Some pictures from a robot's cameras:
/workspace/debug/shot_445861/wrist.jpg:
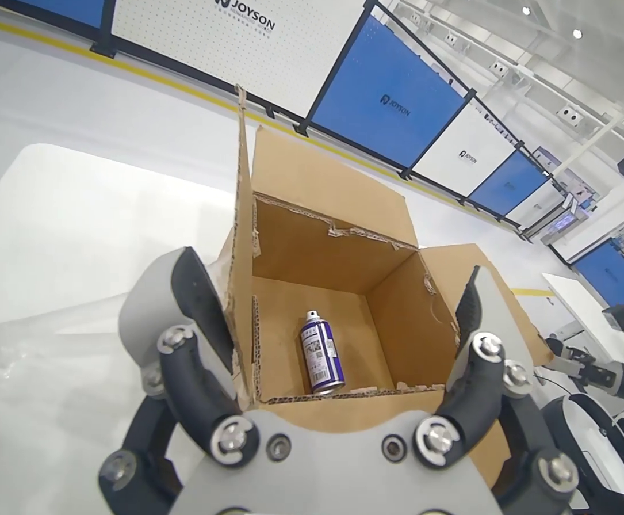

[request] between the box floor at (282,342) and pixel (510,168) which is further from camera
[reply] pixel (510,168)
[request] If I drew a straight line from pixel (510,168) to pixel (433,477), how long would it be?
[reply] 478 centimeters
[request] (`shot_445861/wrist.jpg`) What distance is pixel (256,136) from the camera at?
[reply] 37 centimeters
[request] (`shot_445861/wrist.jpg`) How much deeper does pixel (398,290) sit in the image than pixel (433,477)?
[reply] 42 centimeters
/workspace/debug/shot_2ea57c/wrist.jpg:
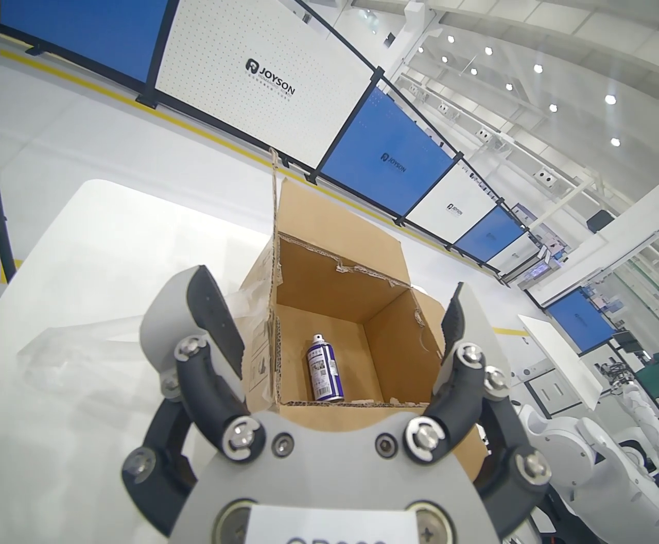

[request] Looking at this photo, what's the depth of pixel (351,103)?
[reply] 217 centimeters
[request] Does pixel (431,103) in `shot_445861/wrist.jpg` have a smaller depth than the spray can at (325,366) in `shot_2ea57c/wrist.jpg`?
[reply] no
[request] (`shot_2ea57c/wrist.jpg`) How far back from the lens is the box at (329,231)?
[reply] 43 centimeters
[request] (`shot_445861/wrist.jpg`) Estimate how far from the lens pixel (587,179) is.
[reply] 545 centimeters
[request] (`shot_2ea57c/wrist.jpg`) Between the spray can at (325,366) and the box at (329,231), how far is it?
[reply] 22 centimeters
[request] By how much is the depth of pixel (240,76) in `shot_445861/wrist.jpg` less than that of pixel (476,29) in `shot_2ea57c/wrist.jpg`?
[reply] 344 centimeters
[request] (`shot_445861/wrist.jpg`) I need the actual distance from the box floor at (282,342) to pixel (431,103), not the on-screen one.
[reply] 304 centimeters
